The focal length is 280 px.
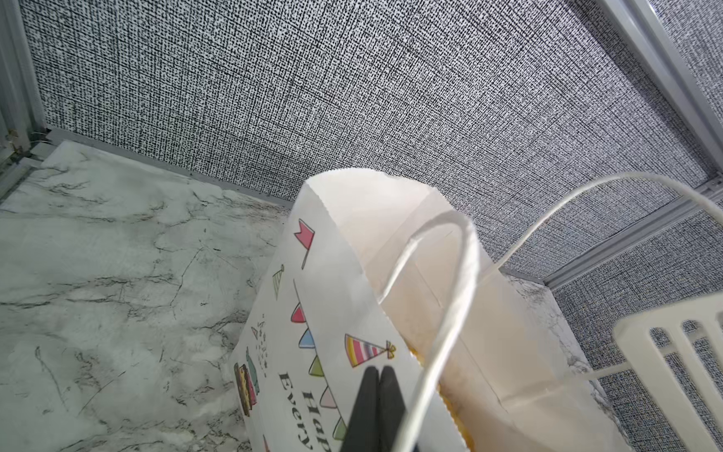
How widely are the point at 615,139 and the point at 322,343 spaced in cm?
66.8

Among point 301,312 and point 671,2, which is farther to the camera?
point 671,2

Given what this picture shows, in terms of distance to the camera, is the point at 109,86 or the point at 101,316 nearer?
the point at 101,316

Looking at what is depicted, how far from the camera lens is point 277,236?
1.449 feet

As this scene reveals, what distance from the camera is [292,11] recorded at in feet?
1.07

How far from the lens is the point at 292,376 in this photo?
0.15 meters

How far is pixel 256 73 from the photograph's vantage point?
369mm

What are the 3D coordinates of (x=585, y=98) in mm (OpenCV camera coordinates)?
(373, -198, 441)

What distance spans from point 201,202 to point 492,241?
637mm

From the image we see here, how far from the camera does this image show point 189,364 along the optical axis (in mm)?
293

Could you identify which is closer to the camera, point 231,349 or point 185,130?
point 231,349

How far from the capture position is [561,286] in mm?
820

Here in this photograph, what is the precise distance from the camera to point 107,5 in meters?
0.31

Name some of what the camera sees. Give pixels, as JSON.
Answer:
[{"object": "cord handle", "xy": [450, 313]}]

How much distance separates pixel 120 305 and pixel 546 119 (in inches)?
25.27

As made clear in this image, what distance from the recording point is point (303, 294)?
0.447 ft

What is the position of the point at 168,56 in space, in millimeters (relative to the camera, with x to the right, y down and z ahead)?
(-236, -194, 344)

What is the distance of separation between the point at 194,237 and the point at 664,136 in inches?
33.04
